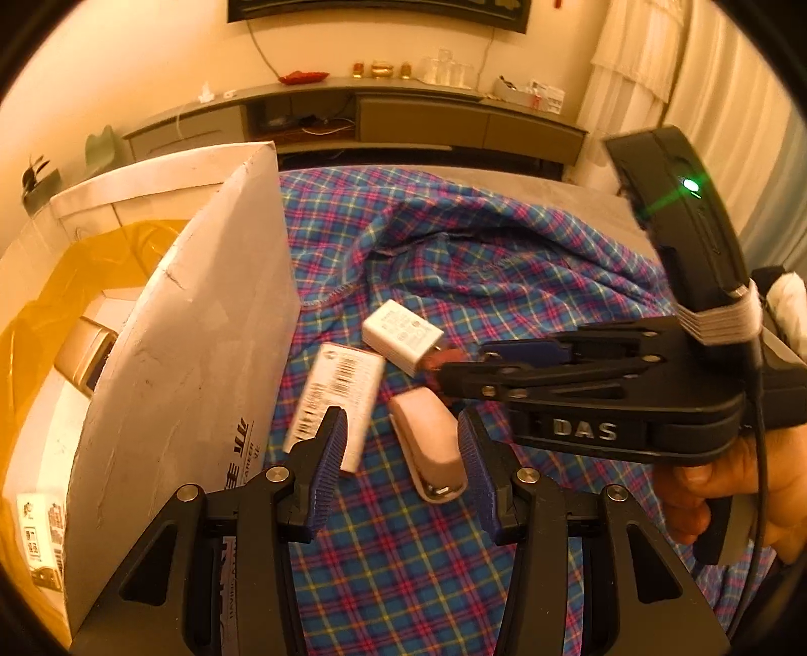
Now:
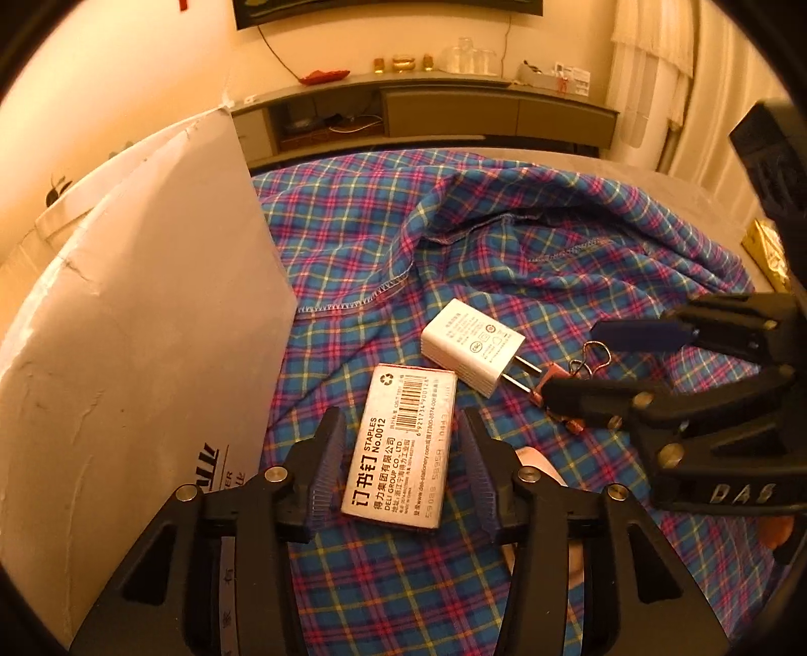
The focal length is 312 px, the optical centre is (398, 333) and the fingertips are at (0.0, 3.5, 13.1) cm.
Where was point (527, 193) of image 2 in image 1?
[461, 216]
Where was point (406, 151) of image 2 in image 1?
[368, 168]
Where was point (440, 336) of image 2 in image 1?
[376, 327]
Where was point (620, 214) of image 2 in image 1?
[543, 234]
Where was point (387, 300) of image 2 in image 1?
[340, 300]
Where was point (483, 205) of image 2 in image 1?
[423, 226]
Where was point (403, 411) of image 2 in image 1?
[339, 380]
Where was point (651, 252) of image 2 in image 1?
[574, 266]
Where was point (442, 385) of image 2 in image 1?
[372, 364]
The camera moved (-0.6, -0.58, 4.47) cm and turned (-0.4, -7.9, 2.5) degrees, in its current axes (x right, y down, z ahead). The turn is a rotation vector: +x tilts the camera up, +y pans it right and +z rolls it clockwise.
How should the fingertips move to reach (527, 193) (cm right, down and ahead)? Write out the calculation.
Same point in image 1: (461, 216)
Lens distortion: too large to triangulate
Estimated depth ~ 16.1 cm
Right of the camera ~ 7.7 cm
Down from the camera ~ -8.3 cm
Offset = (right, down, depth) - fingertips = (7.7, -8.3, 16.1) - (0.0, 3.5, 13.1) = (7.7, -11.8, 3.0) cm
Would the fingertips close on that exact spot? no
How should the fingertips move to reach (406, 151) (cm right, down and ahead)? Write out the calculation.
Same point in image 1: (368, 168)
Lens distortion: too large to triangulate
Estimated depth ~ 27.0 cm
Right of the camera ~ 0.8 cm
Down from the camera ~ -17.9 cm
Offset = (right, down, depth) - fingertips = (0.8, -17.9, 27.0) - (0.0, 3.5, 13.1) = (0.8, -21.4, 13.9) cm
Would the fingertips close on that exact spot? no
